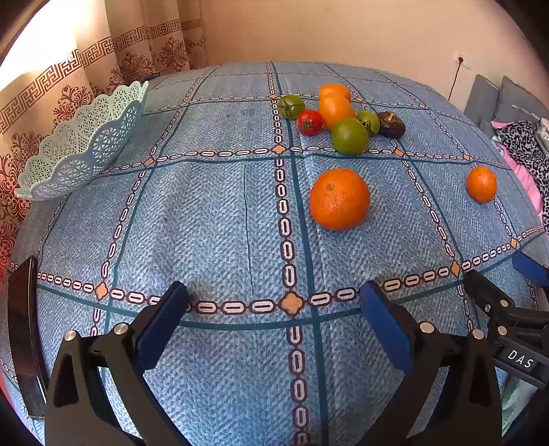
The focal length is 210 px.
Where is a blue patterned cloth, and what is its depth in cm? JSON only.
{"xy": [273, 356], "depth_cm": 9.2}
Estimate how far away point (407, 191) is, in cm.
15.1
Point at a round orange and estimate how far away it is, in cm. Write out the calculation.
Position in the image: (340, 194)
Endpoints: (339, 168), (339, 230)
Size in the image = 230 − 168 = 62 px
Actual size ≈ 3.7 cm
Depth = focal length × actual size ÷ size in the image = 210 × 3.7 ÷ 62 = 12.5 cm
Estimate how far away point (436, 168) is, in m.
0.17
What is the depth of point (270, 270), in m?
0.12
